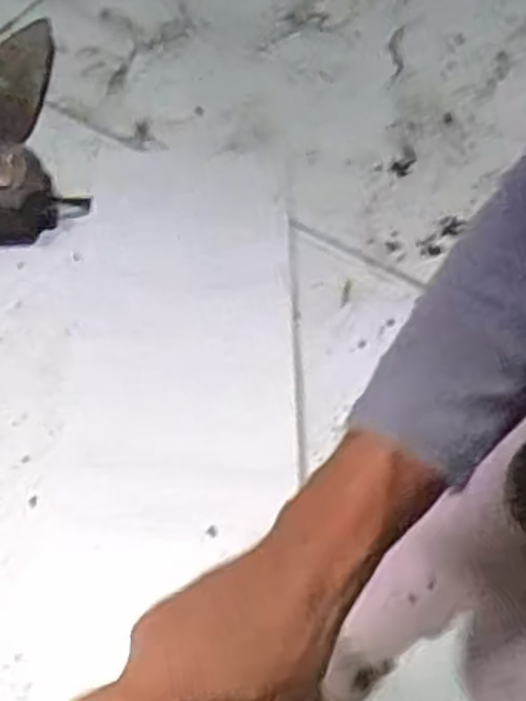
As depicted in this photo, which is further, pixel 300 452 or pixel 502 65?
pixel 502 65

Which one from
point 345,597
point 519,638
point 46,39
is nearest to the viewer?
point 345,597

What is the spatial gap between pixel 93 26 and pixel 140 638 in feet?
2.097

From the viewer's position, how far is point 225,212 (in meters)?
0.723

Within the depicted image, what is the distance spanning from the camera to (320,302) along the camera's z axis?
68.6 cm

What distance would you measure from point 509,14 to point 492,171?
0.758 ft

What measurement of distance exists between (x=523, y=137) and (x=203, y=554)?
1.591 ft

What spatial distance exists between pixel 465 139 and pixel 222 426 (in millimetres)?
370

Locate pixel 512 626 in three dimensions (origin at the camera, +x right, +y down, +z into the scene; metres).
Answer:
(0.159, 0.175, 0.565)

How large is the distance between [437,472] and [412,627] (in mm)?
176

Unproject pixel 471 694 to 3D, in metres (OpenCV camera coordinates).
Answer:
(0.126, 0.208, 0.539)

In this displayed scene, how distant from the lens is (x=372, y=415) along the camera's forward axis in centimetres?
43.8

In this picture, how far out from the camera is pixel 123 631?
1.746ft

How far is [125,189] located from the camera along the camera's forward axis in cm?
72.3

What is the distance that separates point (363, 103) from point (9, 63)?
1.091ft

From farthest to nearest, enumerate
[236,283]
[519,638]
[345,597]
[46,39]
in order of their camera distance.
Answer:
1. [46,39]
2. [236,283]
3. [519,638]
4. [345,597]

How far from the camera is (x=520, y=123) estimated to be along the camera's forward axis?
2.641 feet

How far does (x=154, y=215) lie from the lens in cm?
71.3

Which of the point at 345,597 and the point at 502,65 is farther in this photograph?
the point at 502,65

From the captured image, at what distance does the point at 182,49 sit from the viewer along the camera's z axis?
0.841 meters

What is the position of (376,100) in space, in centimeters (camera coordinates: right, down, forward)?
(10.6, -23.4, 81.0)

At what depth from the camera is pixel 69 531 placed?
22.23 inches

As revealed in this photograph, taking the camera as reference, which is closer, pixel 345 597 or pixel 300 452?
pixel 345 597
